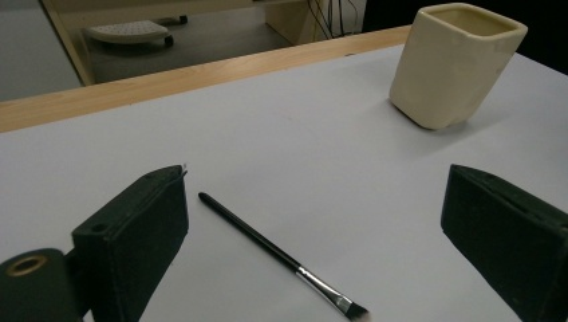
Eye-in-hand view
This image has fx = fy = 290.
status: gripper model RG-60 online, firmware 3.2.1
- How far away from the viewer does the surface at column 31, row 55 sit, in mm?
- 1068 mm or so.
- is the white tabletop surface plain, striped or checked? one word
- Plain
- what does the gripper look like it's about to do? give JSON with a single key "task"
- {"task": "pick up the brush"}
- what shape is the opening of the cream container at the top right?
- Its opening is roughly square with rounded corners.
- The cup located at column 456, row 63: less than 130 mm from camera? Yes or no?
- no
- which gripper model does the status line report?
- The status line reports gripper model RG-60.
